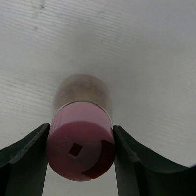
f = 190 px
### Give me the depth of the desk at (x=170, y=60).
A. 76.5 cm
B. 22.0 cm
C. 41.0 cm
B

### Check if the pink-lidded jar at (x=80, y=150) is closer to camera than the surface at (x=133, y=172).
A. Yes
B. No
B

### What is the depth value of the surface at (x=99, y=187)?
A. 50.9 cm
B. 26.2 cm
B

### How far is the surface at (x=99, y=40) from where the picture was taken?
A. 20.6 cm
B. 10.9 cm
A

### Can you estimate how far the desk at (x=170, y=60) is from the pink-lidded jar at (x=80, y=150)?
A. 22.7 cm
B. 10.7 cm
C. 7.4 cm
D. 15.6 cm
D

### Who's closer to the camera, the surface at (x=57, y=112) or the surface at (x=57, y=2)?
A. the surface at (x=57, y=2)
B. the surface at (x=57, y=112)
B

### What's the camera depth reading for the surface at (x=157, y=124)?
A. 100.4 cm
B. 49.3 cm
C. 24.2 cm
C

